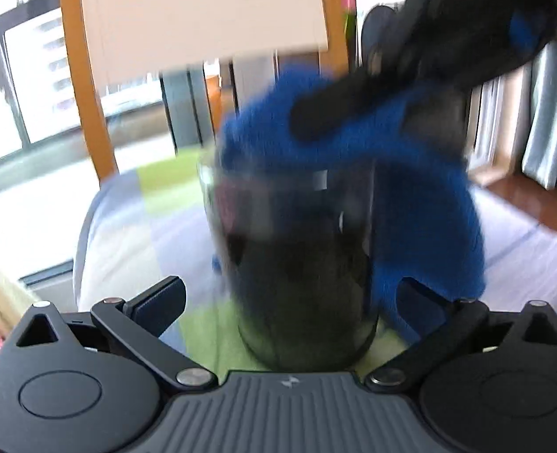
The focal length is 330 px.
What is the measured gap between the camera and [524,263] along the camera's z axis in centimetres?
21.8

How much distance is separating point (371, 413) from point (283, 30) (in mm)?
407

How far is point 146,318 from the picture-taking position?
0.106m

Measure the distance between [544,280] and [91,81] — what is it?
48.4cm

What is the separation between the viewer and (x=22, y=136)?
1.733 m

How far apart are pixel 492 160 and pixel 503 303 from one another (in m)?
1.333

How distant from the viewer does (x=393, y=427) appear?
0.154 feet

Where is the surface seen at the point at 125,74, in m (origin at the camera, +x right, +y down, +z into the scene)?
(-0.176, -0.167, 0.316)

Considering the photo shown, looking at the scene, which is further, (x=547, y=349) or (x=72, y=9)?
(x=72, y=9)

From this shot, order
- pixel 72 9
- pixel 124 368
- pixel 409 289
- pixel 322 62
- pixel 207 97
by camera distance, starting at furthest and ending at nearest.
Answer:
pixel 207 97 → pixel 322 62 → pixel 72 9 → pixel 409 289 → pixel 124 368

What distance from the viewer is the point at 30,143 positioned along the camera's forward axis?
5.860 feet

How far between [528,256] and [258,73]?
23.16 inches

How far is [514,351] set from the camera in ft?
0.193

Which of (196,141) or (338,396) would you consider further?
(196,141)

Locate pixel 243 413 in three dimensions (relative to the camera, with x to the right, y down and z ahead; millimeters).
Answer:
(-7, 34, 53)

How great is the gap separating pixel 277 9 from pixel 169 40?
136 millimetres

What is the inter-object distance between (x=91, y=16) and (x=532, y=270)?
502mm

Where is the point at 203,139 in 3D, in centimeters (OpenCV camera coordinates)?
(-16.9, -19.2, 70.7)

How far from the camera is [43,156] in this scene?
72.44 inches

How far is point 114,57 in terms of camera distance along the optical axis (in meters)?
0.302

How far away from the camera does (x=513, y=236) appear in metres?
0.245

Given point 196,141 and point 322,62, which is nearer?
point 322,62

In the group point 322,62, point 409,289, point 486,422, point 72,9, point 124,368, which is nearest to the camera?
point 486,422
